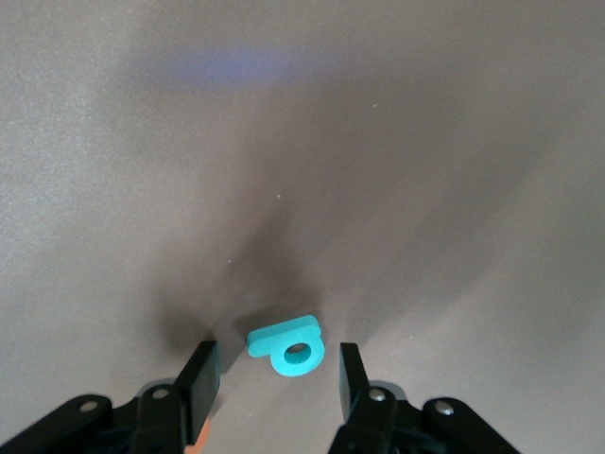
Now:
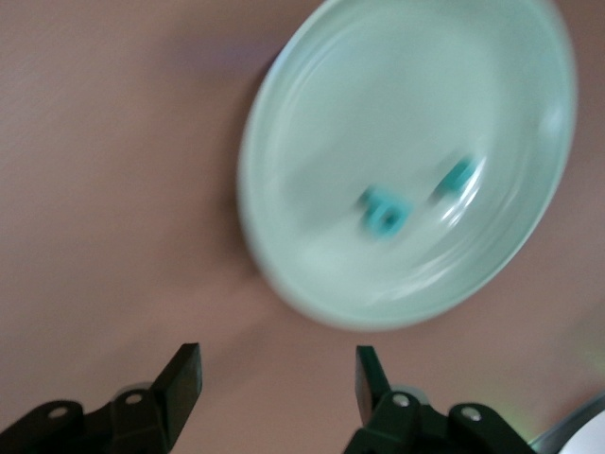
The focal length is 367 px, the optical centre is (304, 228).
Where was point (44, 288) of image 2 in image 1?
out of view
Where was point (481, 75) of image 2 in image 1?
out of view
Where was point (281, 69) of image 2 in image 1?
out of view
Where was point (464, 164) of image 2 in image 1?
out of view
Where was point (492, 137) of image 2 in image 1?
out of view
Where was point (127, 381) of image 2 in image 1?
[271, 90]
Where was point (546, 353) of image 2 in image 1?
out of view
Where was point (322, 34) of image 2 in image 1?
out of view
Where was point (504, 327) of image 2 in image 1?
out of view
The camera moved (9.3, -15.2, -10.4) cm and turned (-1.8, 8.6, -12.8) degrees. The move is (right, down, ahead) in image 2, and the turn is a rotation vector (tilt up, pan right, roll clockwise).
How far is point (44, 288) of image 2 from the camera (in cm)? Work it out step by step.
In image 1: out of view, so can't triangulate
Depth by eye ≈ 19.1 cm
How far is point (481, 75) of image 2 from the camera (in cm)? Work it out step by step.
In image 1: out of view, so can't triangulate
Depth by eye ≈ 20.4 cm
